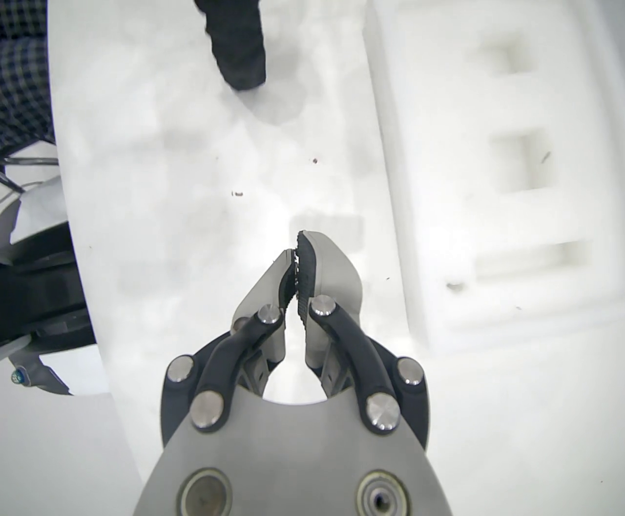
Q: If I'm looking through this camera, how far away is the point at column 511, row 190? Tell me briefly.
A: Its depth is about 183 mm.
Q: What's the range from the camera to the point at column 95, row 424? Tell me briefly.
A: 1003 mm.
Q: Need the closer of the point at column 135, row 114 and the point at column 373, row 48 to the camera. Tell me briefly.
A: Pretty sure it's the point at column 373, row 48.
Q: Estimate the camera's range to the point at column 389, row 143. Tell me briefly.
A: Its depth is about 199 mm.
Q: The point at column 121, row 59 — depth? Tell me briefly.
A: About 243 mm from the camera.
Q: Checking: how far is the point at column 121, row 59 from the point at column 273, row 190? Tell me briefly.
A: approx 233 mm
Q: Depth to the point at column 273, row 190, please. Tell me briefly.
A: Maybe 231 mm.
